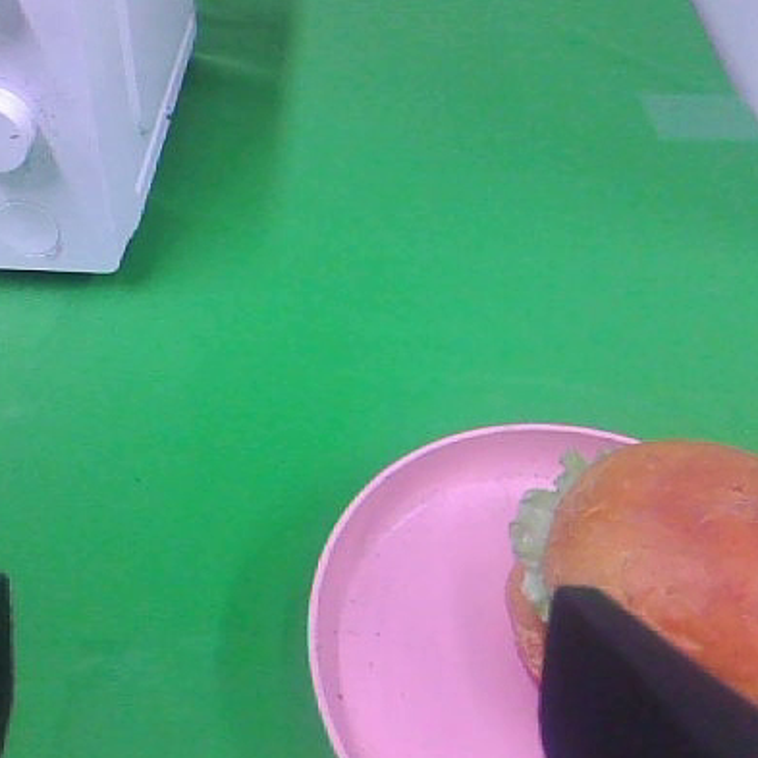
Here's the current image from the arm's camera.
**From the fingertips, how far forward (along the gripper axis) is the pink plate at (415, 643)? No need to be exact.**
It's 22 cm.

**How much farther forward along the gripper's axis is the burger at (703, 556) than the fingertips? No need to be exact.**
Something like 16 cm.

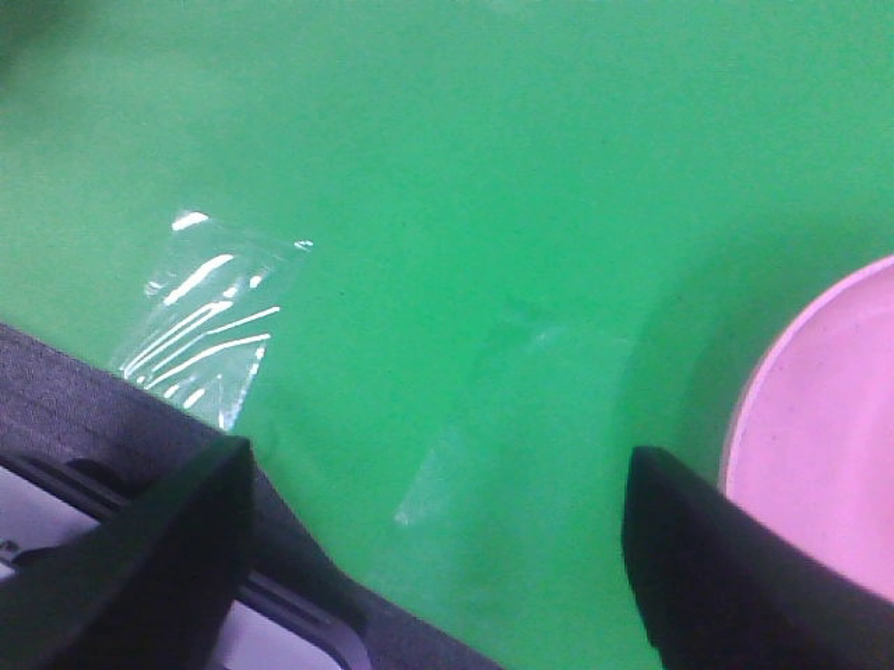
**From the fingertips, how far forward (along the gripper axis) is the pink plate at (823, 434)? No need to be exact.**
It's 14 cm.

